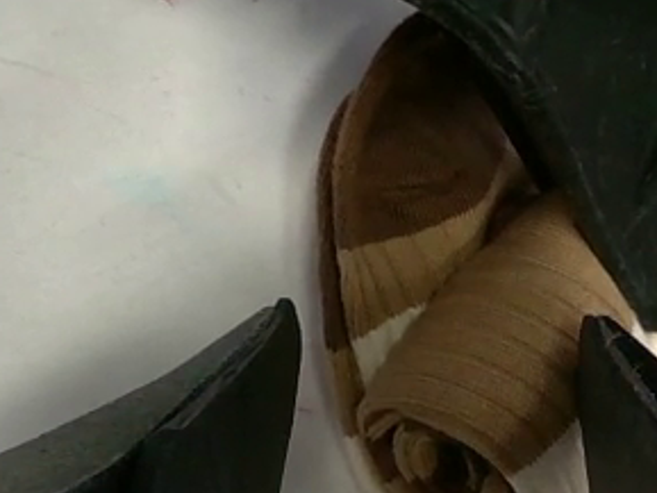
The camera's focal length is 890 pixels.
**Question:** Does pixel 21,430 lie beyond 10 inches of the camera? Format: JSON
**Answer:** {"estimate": false}

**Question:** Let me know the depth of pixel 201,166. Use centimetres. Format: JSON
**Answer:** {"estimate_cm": 17.2}

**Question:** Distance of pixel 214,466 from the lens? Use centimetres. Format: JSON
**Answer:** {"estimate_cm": 10.7}

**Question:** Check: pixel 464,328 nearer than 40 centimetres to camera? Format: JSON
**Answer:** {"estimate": true}

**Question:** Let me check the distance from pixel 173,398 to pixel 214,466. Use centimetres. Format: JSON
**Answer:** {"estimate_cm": 1.0}

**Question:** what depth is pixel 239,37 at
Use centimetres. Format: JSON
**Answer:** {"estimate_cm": 18.0}

